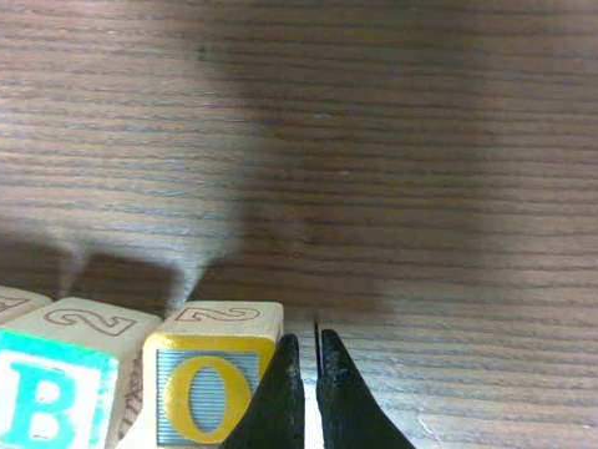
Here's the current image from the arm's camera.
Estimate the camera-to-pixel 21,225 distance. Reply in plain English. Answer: I'd estimate 4.6 inches.
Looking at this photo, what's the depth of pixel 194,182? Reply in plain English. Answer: Its depth is about 4.6 inches.
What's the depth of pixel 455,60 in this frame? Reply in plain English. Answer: Roughly 4.5 inches from the viewpoint.
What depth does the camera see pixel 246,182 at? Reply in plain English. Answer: It's 4.6 inches away.
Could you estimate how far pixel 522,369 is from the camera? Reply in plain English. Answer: About 4.7 inches.
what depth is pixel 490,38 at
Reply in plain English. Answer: The depth is 4.5 inches.
